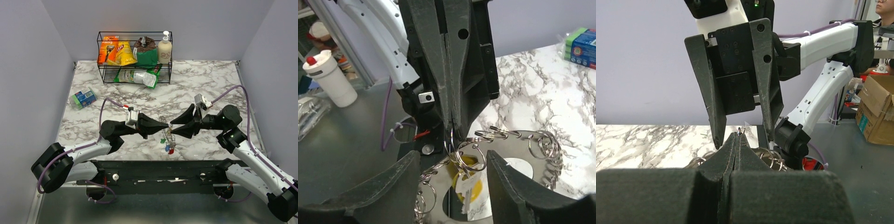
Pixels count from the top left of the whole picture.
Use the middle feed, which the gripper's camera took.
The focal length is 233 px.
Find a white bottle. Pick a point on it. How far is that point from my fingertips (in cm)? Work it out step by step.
Where the fingertips would meet: at (452, 155), depth ≈ 14.9 cm
White bottle: at (327, 79), depth ≈ 68.4 cm
Forward = object depth − fingertip depth = 68.4 − 14.9 = 53.5 cm
Right of the fingertips ≈ -39.3 cm
Down from the fingertips ≈ -15.4 cm
Total distance = √(forward² + right² + down²) = √(53.5² + (-39.3)² + (-15.4)²) = 68.1 cm
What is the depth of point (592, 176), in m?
0.411
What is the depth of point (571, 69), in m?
0.622
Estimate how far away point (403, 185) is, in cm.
10.3
